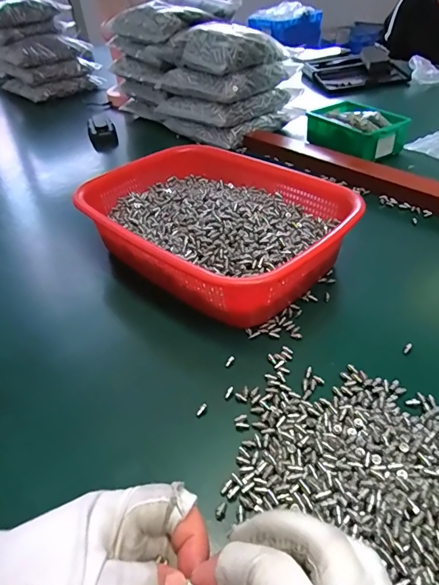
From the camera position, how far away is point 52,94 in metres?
1.066

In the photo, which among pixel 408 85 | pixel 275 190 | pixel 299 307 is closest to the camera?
pixel 299 307

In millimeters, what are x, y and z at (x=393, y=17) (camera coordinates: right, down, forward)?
(771, -1215, 1788)

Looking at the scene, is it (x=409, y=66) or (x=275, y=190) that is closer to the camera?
(x=275, y=190)

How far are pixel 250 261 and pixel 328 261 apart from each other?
0.268ft

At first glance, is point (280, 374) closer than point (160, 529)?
No

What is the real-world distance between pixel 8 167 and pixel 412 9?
1.690m

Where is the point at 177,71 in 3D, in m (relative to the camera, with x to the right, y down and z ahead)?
(-0.076, -0.395, 0.722)

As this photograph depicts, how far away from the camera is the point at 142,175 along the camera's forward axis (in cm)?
52.3

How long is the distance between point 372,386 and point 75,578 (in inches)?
9.34

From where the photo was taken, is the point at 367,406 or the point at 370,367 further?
the point at 370,367

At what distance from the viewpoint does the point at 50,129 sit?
3.893 ft

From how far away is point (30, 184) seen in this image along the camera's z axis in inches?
53.43

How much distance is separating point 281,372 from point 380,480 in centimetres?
10.8

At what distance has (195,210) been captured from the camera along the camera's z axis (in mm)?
443

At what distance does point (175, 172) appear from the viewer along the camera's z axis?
545mm

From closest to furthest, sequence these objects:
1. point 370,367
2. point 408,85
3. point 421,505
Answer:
1. point 421,505
2. point 370,367
3. point 408,85

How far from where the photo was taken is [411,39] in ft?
5.505

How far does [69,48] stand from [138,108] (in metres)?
0.395

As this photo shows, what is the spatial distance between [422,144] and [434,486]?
0.599 m

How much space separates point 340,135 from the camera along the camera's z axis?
2.100ft

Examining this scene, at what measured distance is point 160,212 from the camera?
0.473m

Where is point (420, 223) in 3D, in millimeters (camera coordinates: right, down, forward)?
(250, -86, 502)
